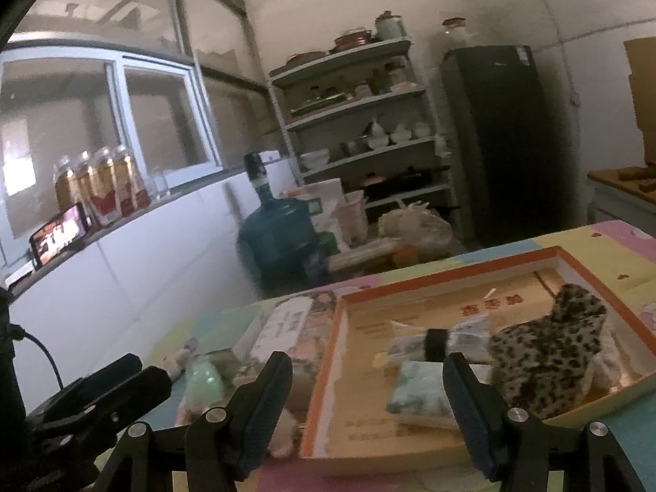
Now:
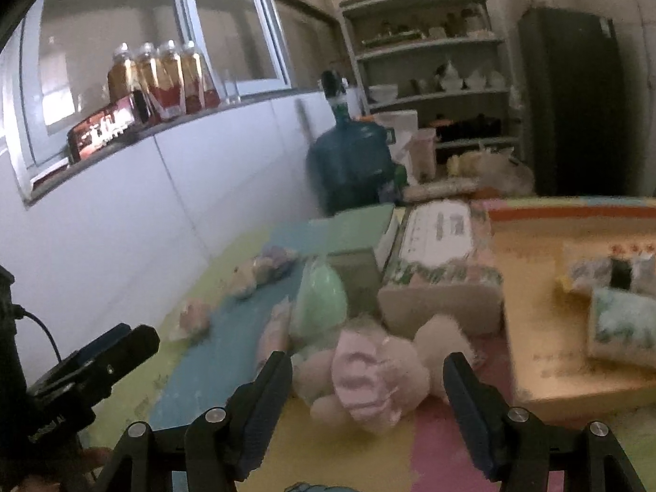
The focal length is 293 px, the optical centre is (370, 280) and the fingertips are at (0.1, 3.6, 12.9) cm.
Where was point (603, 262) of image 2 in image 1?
[416, 337]
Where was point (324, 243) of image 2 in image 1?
[207, 343]
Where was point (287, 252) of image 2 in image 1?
[201, 343]
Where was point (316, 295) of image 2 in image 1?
[198, 385]
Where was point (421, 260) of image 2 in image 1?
[259, 355]
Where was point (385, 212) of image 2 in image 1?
[253, 311]
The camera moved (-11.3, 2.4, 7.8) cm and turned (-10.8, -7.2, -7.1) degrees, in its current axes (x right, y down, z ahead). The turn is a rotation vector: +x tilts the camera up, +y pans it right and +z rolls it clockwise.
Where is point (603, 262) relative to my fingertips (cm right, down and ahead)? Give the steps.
Match in image 1: (416, 337)
Lens distortion: too large to triangulate
Depth by eye ~ 17.5 cm
Right of the camera ~ 18.4 cm
Down from the camera ~ -1.4 cm
Offset = (right, down, depth) - fingertips = (18.4, -1.4, 17.5) - (0.1, 3.6, 12.9) = (18.3, -5.0, 4.6) cm
Between the fingers? no
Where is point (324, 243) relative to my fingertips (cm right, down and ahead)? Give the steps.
Match in image 1: (207, 343)
Lens distortion: too large to triangulate
Depth by eye ~ 24.5 cm
Right of the camera = (x - centre x) * depth / focal length = (324 - 370) * 24.5 / 293 = -3.8 cm
Down from the camera = (y - centre y) * depth / focal length = (243 - 280) * 24.5 / 293 = -3.1 cm
Offset = (right, down, depth) - fingertips = (-3.8, -3.1, 24.5) - (0.1, 3.6, 12.9) = (-3.9, -6.7, 11.6) cm
Between the fingers? no
